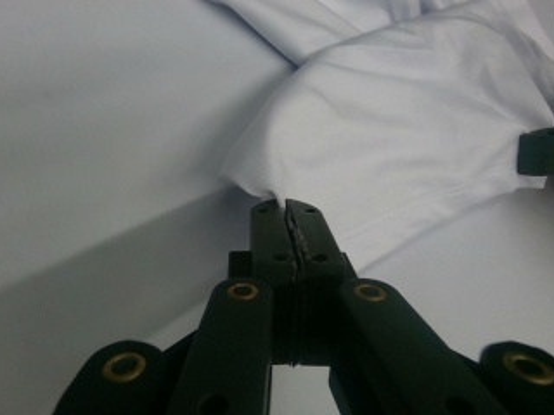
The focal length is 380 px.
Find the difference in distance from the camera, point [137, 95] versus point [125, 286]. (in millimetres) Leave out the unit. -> 22
